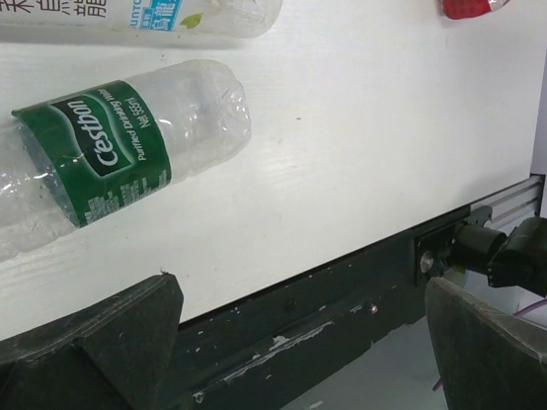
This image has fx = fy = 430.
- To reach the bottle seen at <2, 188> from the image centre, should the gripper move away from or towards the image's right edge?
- away from
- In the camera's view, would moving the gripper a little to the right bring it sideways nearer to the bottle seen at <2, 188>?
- no
